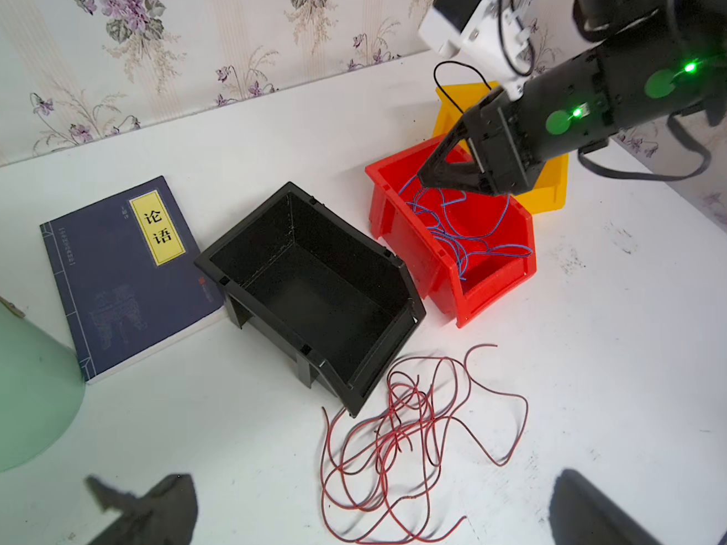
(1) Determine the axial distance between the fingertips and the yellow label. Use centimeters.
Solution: 32.8
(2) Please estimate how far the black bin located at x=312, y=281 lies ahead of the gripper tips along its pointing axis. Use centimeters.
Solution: 29.7
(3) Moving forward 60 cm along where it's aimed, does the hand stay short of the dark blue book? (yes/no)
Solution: no
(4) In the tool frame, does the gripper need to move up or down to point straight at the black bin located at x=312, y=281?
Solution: down
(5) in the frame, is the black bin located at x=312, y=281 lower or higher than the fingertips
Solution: higher
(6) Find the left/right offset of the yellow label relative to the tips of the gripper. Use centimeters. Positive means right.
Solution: -24.0
